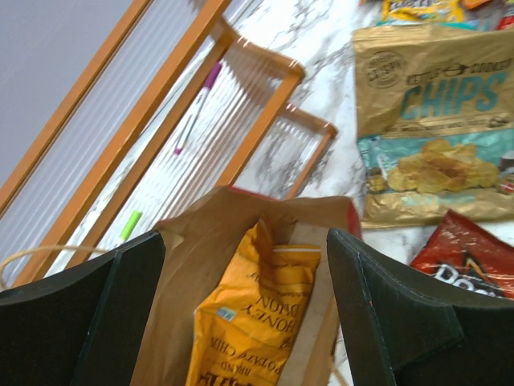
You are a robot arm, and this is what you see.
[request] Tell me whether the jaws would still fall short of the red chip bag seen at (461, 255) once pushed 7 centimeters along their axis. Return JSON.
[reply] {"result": true}
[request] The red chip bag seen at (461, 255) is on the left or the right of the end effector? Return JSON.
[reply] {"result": "right"}
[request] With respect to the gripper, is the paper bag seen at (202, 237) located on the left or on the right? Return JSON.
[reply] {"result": "left"}
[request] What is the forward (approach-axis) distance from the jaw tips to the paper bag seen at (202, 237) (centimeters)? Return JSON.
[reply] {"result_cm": 10.3}
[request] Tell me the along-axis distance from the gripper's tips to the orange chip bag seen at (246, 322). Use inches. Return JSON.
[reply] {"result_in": 2.3}
